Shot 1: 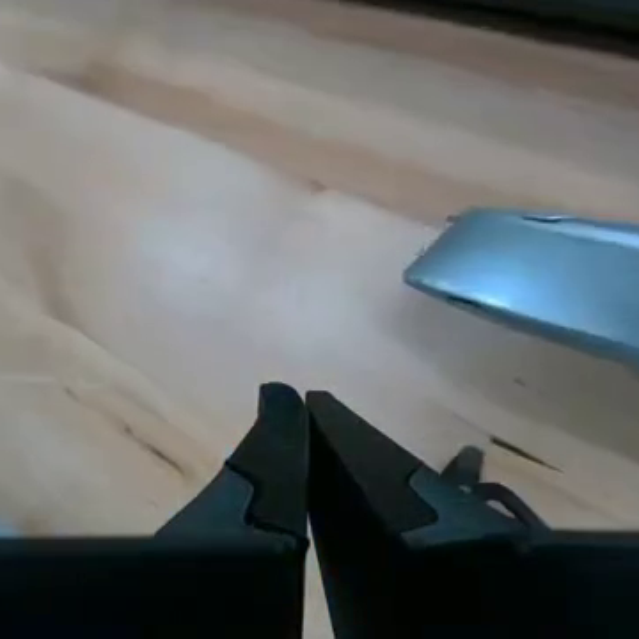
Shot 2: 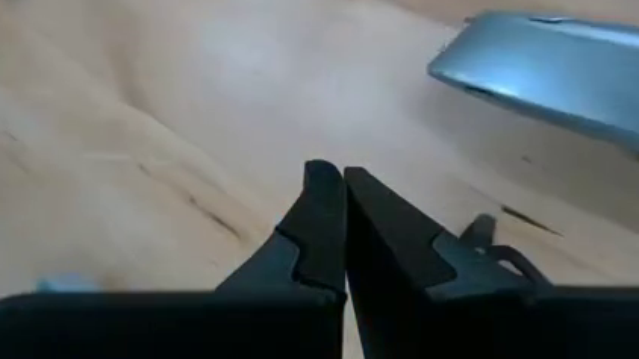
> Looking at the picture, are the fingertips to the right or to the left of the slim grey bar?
left
